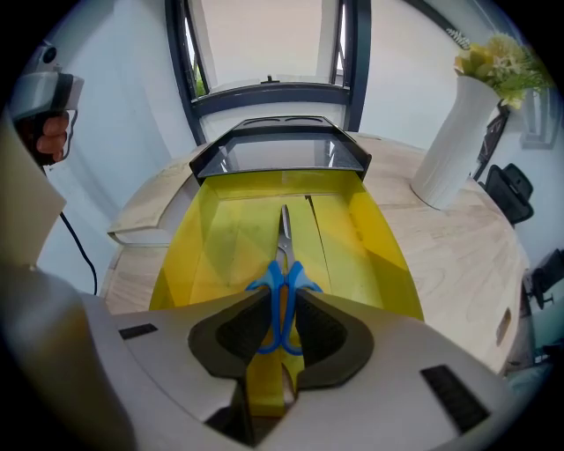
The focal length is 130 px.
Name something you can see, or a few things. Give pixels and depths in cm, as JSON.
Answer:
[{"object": "open yellow box", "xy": [221, 238], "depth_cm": 15.3}, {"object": "scissors", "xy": [284, 264], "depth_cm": 13.5}]

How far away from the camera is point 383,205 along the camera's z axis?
18.3 cm

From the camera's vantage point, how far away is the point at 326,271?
12.4 centimetres

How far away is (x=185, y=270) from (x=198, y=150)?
496mm

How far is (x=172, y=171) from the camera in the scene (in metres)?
0.203

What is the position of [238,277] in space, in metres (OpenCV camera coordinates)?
(-0.045, 0.054, 0.125)

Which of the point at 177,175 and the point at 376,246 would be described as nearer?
the point at 376,246

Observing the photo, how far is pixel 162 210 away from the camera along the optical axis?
0.131m

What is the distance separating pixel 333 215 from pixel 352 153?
0.086 m

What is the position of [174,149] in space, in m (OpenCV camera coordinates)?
(-0.502, -0.346, 0.464)

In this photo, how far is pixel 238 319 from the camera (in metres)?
0.063

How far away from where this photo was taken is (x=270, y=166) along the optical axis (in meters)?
0.140

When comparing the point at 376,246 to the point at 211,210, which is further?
the point at 211,210

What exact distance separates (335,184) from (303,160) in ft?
0.200

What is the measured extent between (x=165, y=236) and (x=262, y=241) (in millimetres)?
130

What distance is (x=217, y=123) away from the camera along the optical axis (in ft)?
2.068

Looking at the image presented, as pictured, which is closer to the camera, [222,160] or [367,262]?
[367,262]

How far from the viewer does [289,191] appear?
0.187 m
